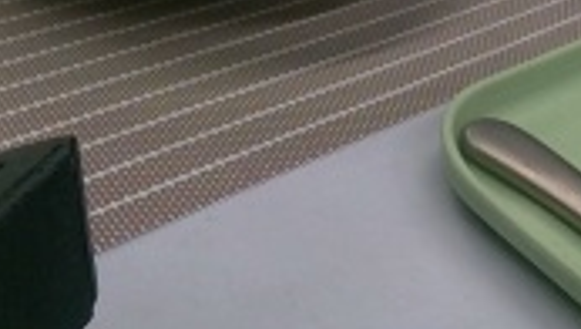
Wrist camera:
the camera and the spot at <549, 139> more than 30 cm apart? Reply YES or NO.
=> NO
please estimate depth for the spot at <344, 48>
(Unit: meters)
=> 0.247
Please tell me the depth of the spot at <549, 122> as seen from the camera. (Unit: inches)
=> 8.5
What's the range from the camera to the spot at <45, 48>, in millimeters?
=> 243
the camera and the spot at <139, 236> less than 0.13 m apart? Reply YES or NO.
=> NO
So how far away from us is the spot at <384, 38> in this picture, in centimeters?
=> 25.3
